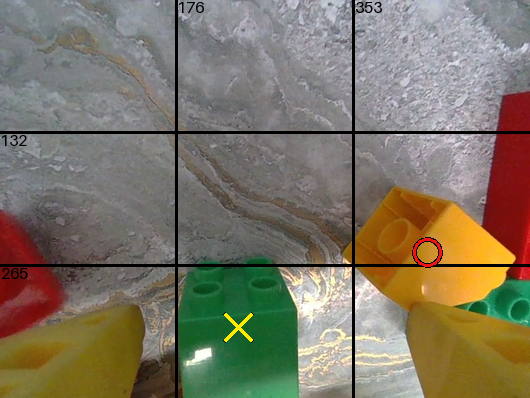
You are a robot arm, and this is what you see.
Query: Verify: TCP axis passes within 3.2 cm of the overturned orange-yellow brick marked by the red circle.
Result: Nope.
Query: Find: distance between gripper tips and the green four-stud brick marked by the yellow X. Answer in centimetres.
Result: Roughly 1.4 cm.
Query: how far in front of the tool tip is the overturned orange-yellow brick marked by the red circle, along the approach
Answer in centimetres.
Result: Roughly 0.6 cm.
